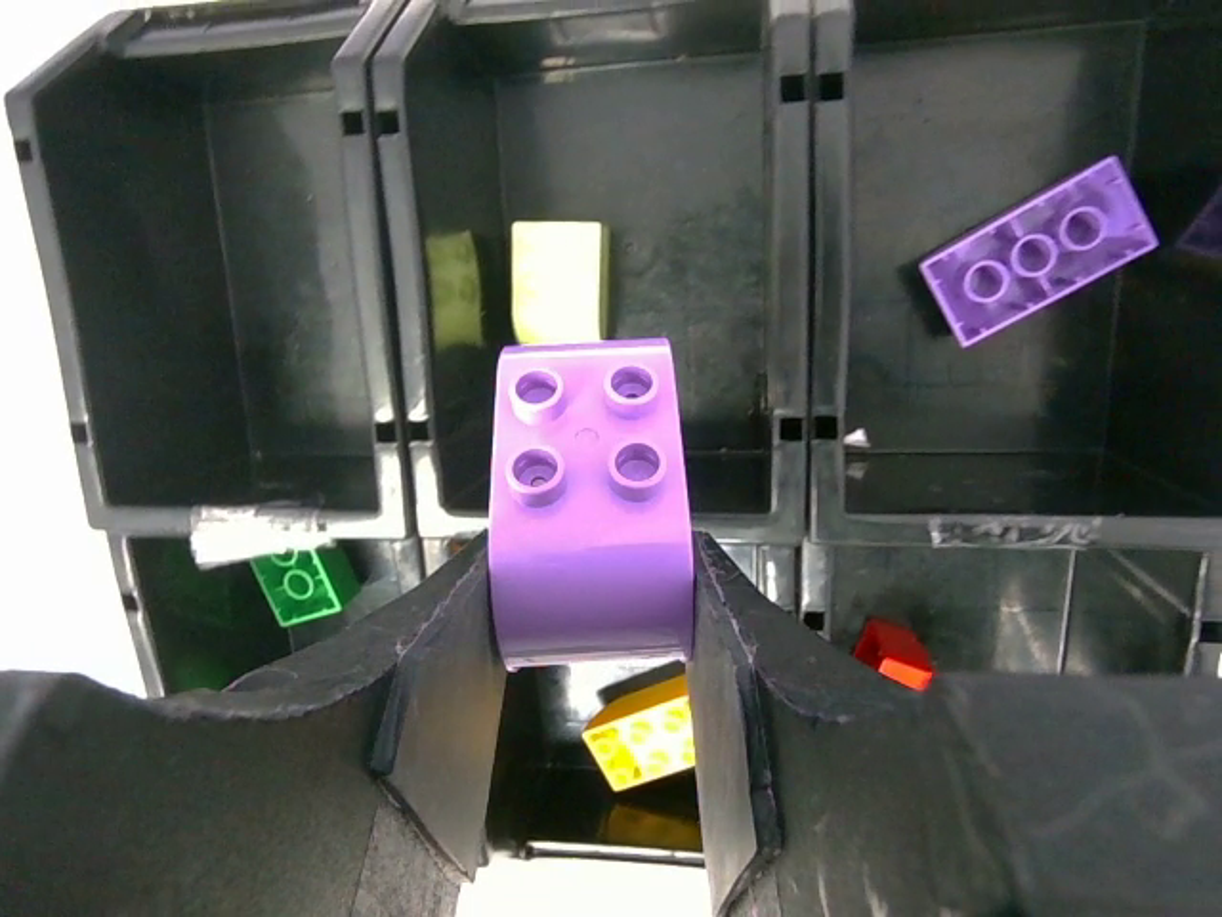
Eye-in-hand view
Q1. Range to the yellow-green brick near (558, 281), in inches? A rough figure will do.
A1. 11

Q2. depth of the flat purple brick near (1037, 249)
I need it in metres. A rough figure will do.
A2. 0.24

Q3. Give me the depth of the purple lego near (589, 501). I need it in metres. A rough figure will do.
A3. 0.12

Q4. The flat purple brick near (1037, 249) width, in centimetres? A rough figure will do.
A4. 3

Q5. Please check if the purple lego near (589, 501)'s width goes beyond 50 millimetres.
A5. no

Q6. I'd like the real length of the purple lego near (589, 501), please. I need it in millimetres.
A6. 59

